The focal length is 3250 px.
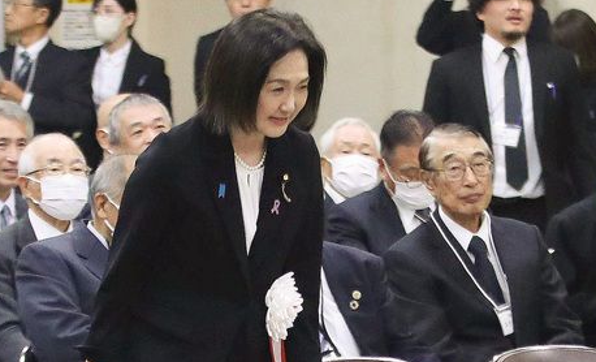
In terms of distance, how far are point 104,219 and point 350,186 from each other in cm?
372

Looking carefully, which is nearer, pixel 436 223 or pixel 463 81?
pixel 436 223

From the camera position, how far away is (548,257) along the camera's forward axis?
10.7 m

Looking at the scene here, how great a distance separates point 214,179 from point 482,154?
13.2 feet

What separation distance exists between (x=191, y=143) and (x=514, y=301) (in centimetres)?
362

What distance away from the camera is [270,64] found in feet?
22.1

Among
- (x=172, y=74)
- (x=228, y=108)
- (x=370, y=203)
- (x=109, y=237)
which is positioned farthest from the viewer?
(x=172, y=74)

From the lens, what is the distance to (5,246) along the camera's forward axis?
10.8 m

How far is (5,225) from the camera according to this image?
12.4 m

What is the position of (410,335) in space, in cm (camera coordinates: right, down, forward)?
(35, 48, 1019)

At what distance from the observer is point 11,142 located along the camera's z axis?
12699mm

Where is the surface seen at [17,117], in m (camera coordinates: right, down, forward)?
(-1.10, -0.25, 12.81)

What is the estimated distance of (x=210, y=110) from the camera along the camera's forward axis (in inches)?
273

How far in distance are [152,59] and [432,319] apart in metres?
5.41

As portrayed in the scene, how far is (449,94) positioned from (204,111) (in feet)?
20.8

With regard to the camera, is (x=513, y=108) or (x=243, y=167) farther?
(x=513, y=108)

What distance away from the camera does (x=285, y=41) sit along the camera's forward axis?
678 cm

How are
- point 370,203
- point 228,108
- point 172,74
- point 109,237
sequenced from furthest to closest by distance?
point 172,74 > point 370,203 > point 109,237 > point 228,108

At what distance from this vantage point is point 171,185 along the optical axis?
6894 mm

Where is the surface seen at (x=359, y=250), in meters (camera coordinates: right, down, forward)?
(0.20, 0.22, 10.43)

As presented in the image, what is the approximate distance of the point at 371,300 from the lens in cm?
1037

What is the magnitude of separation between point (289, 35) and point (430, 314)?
142 inches

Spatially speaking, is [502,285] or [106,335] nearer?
[106,335]
